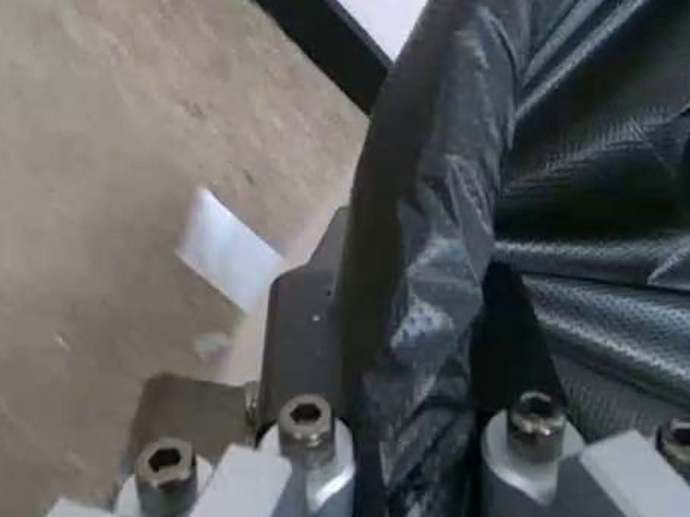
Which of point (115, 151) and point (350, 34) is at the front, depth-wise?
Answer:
point (115, 151)
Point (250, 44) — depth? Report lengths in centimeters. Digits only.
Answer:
61.8
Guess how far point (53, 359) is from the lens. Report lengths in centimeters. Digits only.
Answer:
44.2
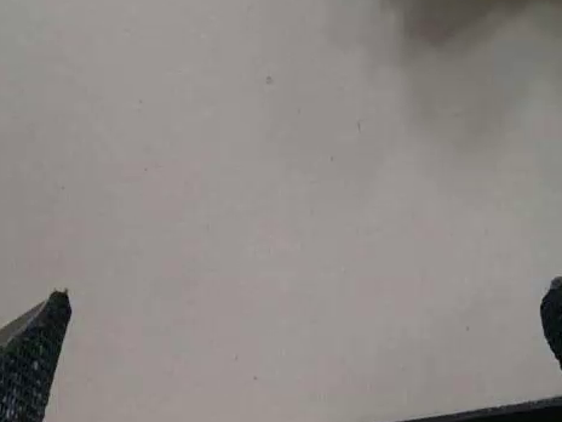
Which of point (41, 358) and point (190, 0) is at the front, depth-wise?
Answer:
point (41, 358)
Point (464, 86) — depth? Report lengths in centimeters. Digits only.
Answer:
52.4
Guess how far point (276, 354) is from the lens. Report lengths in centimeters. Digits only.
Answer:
57.6
